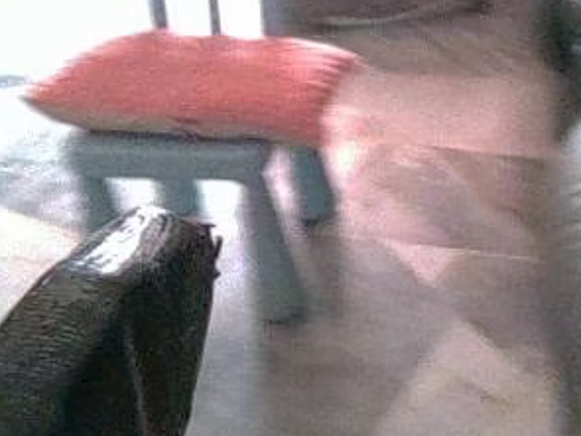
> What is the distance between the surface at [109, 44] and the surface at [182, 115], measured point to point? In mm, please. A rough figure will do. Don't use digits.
Two hundred forty-seven millimetres
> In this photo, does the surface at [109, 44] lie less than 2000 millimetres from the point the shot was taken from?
Yes
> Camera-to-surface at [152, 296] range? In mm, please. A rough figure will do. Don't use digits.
Eighty millimetres
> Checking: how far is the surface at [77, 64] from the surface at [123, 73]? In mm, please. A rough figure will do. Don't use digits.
Eighty-eight millimetres
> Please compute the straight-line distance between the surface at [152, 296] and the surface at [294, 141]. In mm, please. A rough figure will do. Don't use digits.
Nine hundred ninety-nine millimetres
